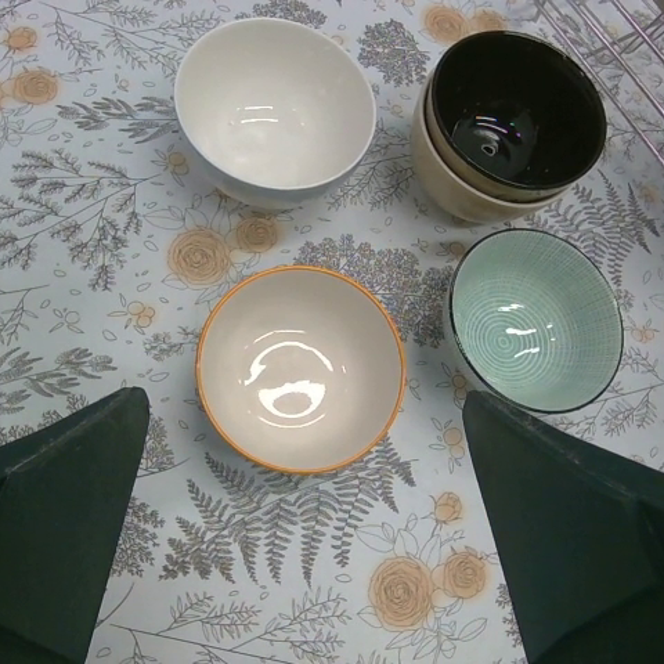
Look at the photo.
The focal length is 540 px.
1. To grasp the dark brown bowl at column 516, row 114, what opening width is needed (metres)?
0.110
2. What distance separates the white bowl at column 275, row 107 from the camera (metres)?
0.353
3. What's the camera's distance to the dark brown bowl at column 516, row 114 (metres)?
0.364
